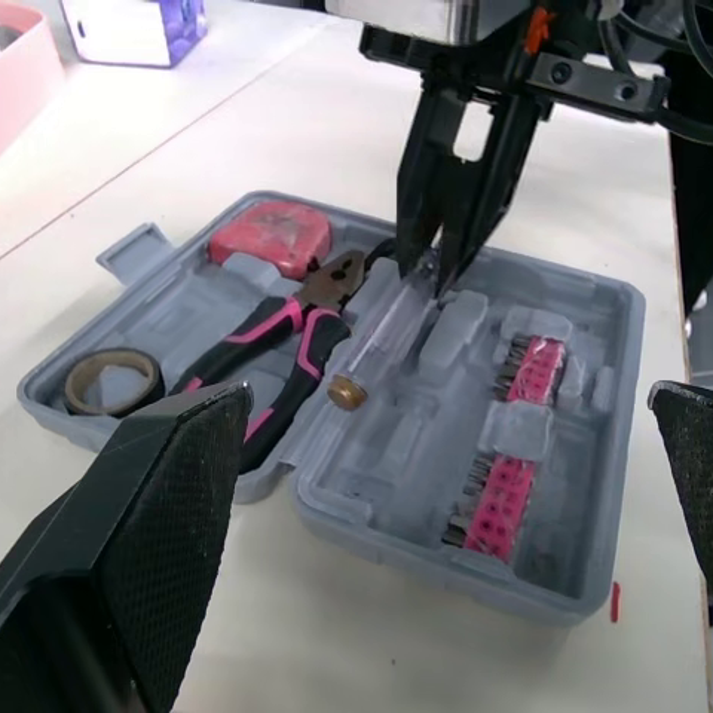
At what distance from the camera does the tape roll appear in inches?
10 inches.
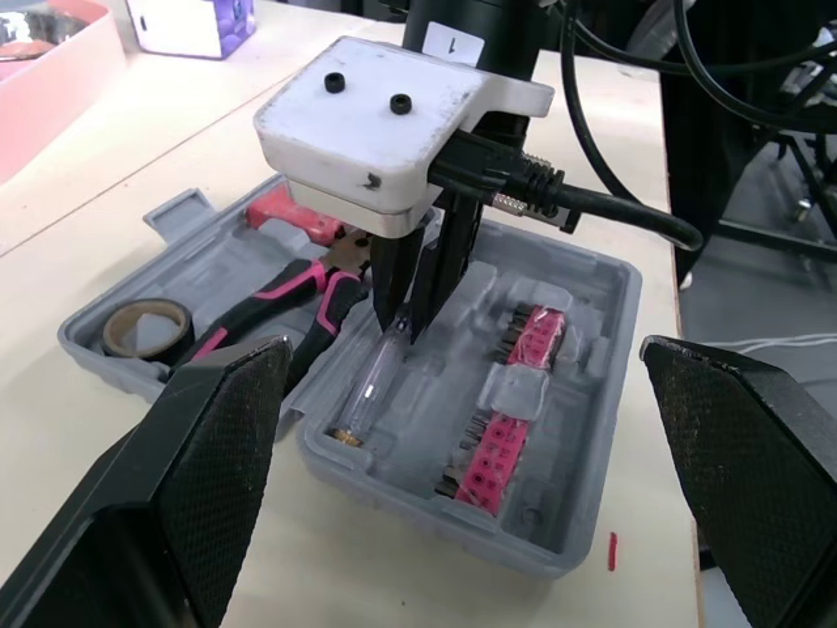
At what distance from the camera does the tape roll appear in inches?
10 inches.
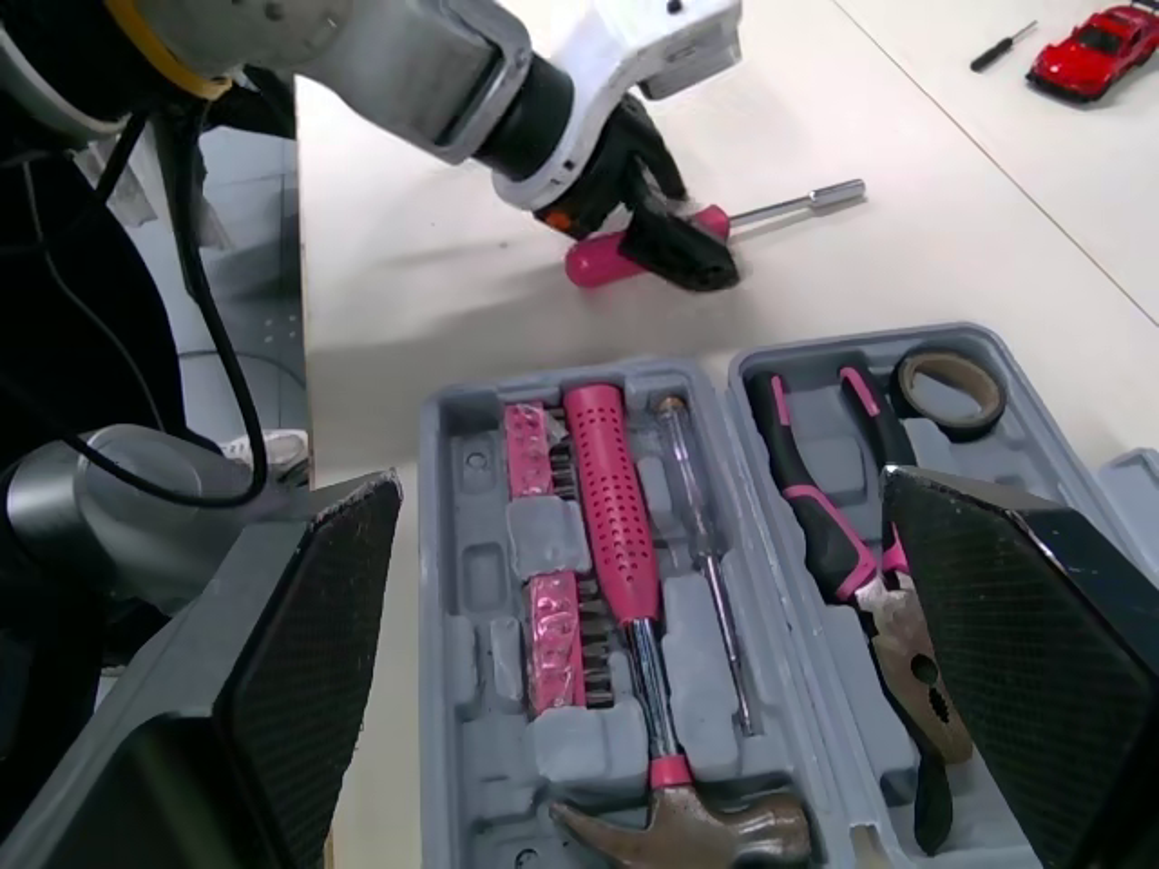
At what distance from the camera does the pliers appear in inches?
10 inches.
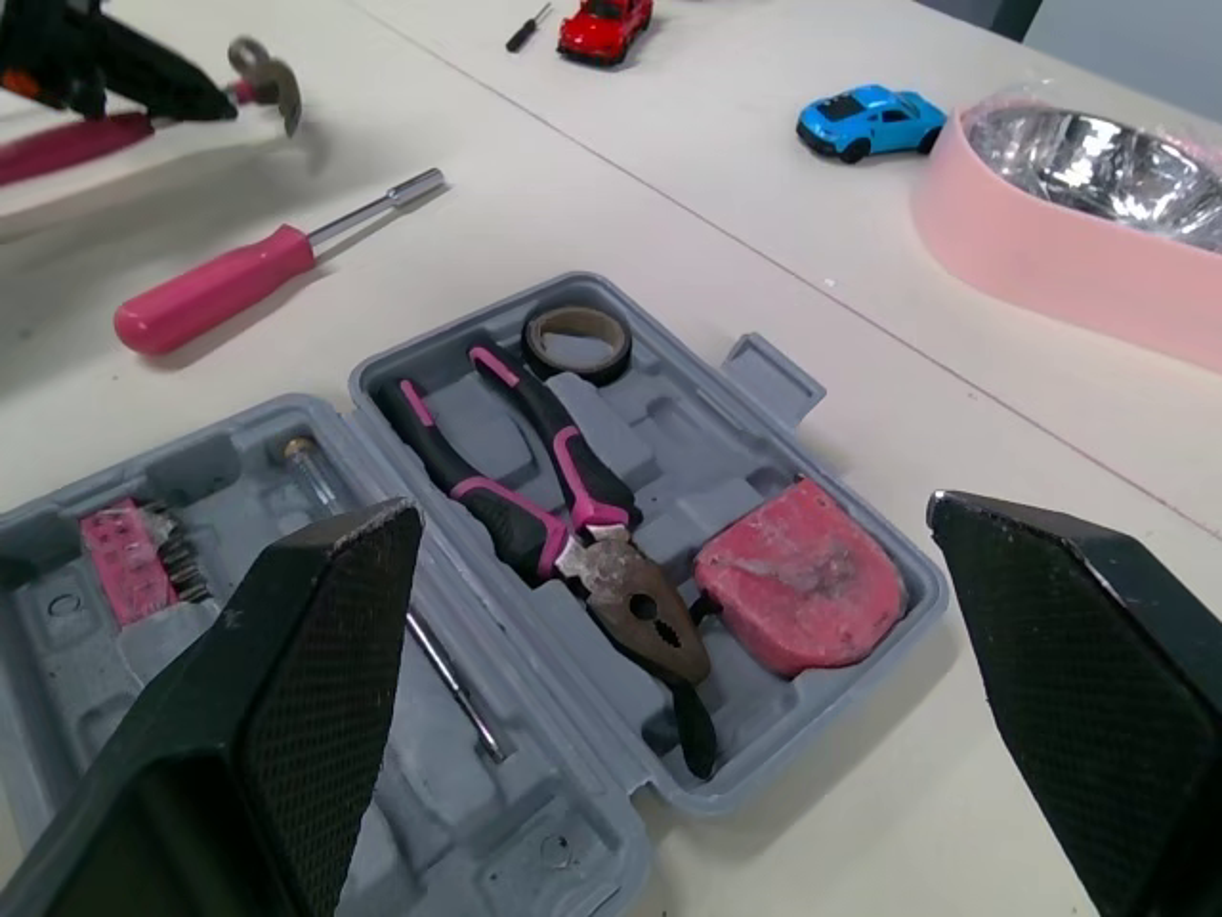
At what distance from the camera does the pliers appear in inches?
9 inches.
